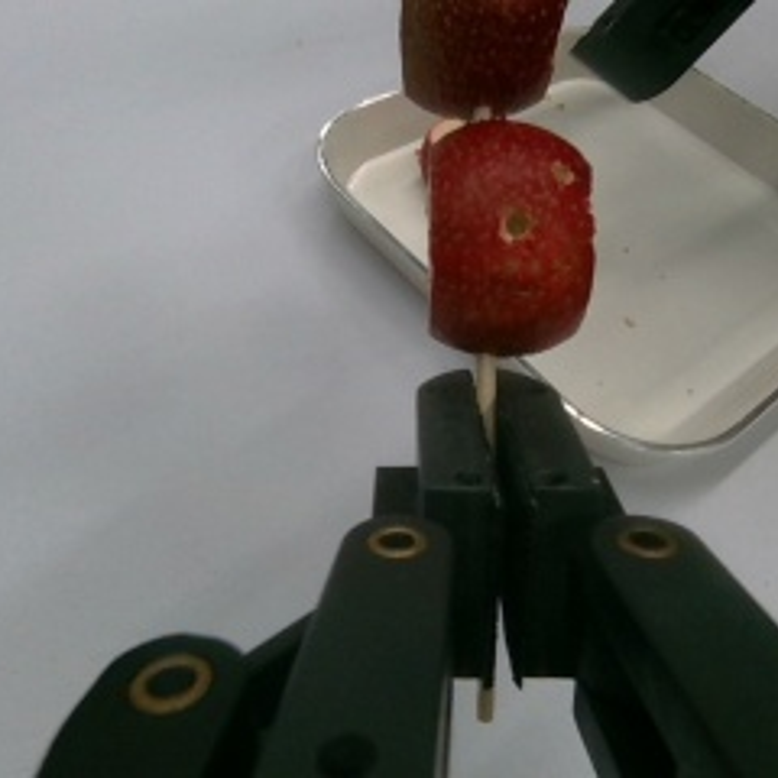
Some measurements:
Q1. Pulling the red fruit at (510, 218) to centre it in the picture: is the leading edge its left or right side?
A1. Left.

Q2. A crop window starts centred on the image; to bring it closer to the red fruit at (510, 218), should it slide left or right?
A2. Right.

Q3. If this photo were flipped top-to-bottom, on which side of centre would the small metal tray at (760, 247) be: left or right?
A3. Right.

